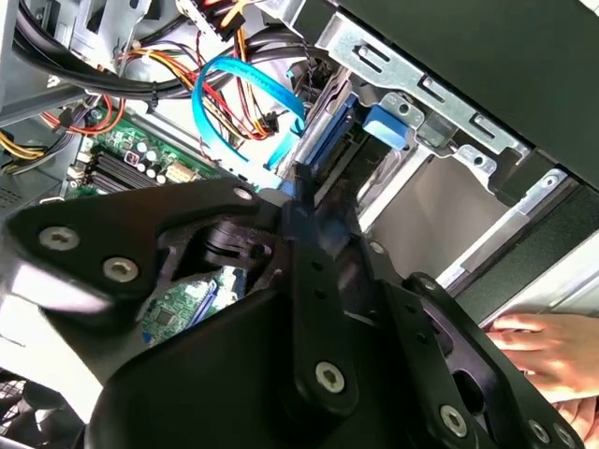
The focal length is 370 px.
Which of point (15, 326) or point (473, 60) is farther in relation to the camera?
point (473, 60)

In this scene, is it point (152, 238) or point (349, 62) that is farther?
point (349, 62)

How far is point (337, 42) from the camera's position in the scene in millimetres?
117

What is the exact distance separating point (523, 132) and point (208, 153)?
0.24 m

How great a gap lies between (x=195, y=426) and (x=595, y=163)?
14.3 centimetres

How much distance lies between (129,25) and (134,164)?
115 millimetres

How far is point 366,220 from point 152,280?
110 millimetres

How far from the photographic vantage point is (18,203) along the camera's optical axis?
297 mm

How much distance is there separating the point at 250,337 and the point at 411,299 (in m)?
0.04

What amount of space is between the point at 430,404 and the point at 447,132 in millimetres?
109

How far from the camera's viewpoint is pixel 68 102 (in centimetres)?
24.9

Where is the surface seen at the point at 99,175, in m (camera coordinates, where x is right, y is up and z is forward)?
(-0.169, 0.040, 0.314)

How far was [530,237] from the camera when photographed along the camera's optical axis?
0.453 feet

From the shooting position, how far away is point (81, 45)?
0.23 metres

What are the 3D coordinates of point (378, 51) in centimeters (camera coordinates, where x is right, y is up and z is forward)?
(2.6, 5.4, 11.7)

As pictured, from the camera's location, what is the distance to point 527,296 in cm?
36.3

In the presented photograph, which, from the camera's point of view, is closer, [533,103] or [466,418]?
[466,418]

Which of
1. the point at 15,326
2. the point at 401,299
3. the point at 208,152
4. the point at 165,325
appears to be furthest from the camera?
the point at 165,325

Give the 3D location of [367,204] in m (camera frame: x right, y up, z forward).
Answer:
(0.031, 0.008, 0.163)

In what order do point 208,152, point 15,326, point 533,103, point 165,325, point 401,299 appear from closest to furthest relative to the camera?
point 15,326 < point 401,299 < point 533,103 < point 208,152 < point 165,325

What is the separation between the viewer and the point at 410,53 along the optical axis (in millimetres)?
113

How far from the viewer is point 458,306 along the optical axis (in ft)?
0.38

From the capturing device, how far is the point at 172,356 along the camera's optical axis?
0.207 ft
